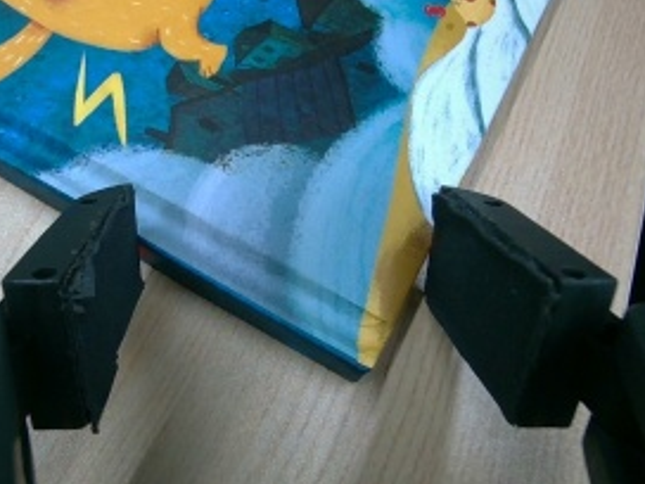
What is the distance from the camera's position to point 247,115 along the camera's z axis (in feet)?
0.339

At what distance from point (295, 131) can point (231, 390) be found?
5.2 cm

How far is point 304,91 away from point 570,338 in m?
0.069

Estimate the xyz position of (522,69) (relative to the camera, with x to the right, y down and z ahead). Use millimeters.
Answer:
(52, -45, 144)

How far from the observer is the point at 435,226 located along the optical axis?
0.093 meters

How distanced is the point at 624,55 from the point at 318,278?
0.114 metres

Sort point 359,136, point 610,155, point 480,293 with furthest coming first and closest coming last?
point 610,155 → point 359,136 → point 480,293

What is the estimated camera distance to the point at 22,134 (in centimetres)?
9.7

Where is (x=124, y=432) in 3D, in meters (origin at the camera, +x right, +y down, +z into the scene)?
(-0.035, 0.034, 0.088)

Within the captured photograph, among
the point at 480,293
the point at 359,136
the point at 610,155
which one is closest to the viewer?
the point at 480,293

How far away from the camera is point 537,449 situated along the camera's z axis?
0.324 feet

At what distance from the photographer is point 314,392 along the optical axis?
97mm

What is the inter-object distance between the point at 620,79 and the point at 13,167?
15.3 cm

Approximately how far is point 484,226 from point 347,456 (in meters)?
0.047

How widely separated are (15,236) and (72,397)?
5.7 centimetres

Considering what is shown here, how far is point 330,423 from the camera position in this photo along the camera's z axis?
9.5cm

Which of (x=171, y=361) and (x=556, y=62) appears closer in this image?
(x=171, y=361)

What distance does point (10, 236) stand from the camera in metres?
0.101

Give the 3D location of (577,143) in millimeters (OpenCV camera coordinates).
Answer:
(61, -24, 135)

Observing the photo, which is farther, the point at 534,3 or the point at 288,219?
the point at 534,3

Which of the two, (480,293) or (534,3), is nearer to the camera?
(480,293)

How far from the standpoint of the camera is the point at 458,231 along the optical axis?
0.085 m

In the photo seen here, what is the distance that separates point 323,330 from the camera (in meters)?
0.096
